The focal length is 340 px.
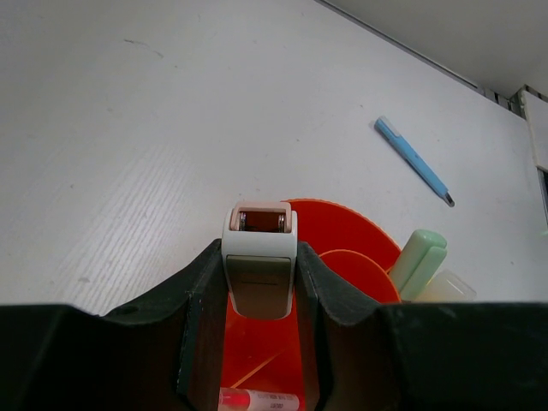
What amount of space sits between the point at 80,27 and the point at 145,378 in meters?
0.396

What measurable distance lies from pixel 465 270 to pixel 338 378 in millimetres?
371

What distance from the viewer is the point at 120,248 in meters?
0.257

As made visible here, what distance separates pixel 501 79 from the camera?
0.620 metres

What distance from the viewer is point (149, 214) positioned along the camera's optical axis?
0.909 feet

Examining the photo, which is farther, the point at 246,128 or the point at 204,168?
the point at 246,128

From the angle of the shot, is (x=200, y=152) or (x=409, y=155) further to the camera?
(x=409, y=155)

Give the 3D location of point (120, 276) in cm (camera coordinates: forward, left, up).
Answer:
(24.8, 11.6, -5.0)

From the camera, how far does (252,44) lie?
418 mm

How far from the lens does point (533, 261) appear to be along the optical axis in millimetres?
417

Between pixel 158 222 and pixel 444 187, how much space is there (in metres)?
0.334

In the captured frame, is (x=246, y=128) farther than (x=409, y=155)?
No

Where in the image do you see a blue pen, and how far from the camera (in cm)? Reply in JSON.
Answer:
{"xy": [413, 159], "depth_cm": 41.2}

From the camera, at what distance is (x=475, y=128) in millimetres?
510

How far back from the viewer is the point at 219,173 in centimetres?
31.8

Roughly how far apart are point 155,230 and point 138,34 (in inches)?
9.15

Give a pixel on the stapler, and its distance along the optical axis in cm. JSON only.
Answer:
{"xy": [259, 274], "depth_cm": 12.7}

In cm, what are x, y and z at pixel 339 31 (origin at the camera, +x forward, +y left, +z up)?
(50.2, -9.5, 27.0)

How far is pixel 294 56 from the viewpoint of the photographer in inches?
17.20
